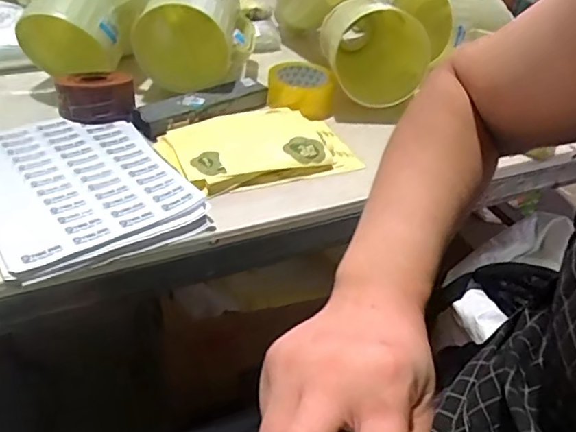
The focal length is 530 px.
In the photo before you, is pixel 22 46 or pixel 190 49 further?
pixel 190 49

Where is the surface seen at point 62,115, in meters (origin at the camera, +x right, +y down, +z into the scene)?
(-0.302, -0.134, 0.712)

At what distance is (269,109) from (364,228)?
1.504 ft

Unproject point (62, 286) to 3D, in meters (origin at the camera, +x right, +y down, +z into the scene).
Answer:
(-0.221, 0.069, 0.522)

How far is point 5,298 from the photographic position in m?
0.504

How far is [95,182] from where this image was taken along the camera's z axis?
609mm

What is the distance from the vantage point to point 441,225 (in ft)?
1.154

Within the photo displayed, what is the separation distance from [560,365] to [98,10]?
0.715 meters

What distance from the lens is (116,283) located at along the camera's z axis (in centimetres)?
55.4

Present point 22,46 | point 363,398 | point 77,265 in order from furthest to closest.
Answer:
point 22,46, point 77,265, point 363,398

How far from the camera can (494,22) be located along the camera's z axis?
0.912 meters

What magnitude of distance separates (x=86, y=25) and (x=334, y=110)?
374 millimetres

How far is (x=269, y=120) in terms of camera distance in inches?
29.74

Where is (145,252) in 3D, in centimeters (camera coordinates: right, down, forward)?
(-14.6, 3.8, 54.4)

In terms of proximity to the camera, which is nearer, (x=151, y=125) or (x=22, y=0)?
(x=151, y=125)

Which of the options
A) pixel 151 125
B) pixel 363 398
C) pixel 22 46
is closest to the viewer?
pixel 363 398

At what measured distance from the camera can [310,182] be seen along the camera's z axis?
2.213 ft

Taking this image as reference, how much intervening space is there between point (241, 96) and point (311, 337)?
56.2 centimetres

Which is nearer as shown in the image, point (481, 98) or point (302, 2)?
point (481, 98)

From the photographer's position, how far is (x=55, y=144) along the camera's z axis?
2.155 feet

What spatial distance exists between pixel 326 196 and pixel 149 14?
0.364 meters

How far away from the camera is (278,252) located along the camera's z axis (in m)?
0.639

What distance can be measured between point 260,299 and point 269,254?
32.9 cm
